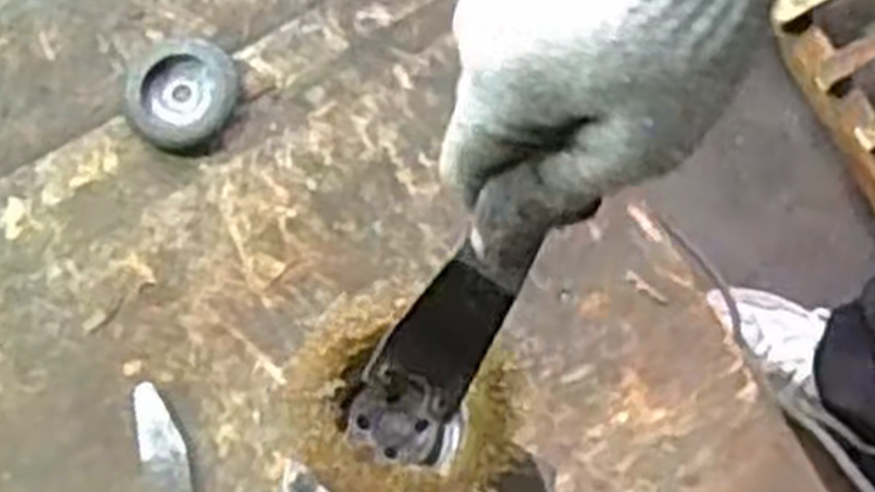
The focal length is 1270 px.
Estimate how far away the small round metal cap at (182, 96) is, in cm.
98.2
